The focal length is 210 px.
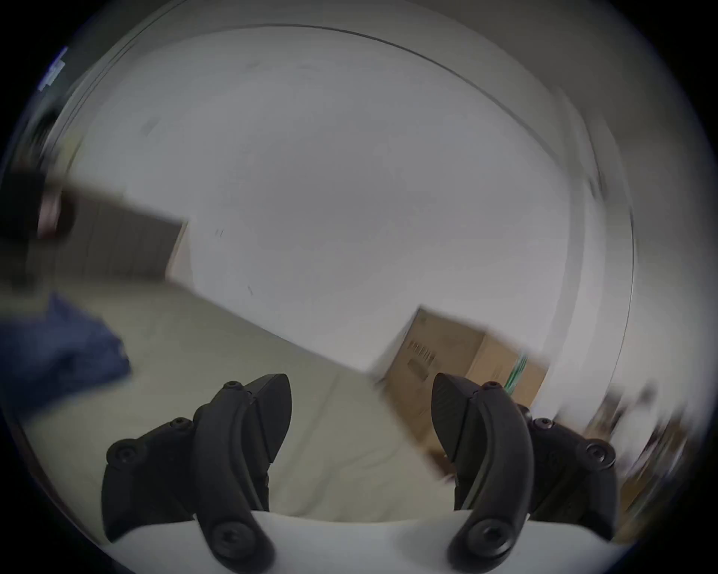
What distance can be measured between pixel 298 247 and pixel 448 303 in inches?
37.17

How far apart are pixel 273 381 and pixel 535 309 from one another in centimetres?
192.1

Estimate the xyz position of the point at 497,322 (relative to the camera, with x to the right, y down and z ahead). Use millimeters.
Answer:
(982, 247, 1284)

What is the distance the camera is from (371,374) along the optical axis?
3.931 feet

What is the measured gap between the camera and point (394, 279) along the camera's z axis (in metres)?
1.188

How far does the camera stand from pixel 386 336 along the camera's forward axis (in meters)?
1.202

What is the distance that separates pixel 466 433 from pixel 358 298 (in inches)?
43.22

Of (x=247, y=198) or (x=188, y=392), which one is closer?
(x=188, y=392)

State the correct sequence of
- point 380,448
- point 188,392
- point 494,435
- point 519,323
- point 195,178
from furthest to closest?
point 519,323 > point 195,178 > point 380,448 > point 188,392 > point 494,435

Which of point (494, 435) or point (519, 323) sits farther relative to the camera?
point (519, 323)

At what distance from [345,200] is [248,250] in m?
0.612

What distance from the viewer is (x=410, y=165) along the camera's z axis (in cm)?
115.3

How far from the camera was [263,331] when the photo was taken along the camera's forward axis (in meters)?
1.056

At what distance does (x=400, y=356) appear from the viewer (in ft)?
3.746

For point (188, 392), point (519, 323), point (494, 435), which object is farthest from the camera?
point (519, 323)

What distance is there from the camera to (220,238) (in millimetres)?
1035

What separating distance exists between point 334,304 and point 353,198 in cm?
60.2

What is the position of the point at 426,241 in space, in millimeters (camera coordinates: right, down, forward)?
(401, -270, 1194)

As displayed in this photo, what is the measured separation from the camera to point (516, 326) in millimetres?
1310

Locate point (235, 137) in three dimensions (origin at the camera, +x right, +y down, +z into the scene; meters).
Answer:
(-0.805, -0.974, 1.001)

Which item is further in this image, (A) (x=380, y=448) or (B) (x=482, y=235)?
(B) (x=482, y=235)

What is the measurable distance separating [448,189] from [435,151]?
28.4 cm

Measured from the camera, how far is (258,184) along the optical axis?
1053 mm
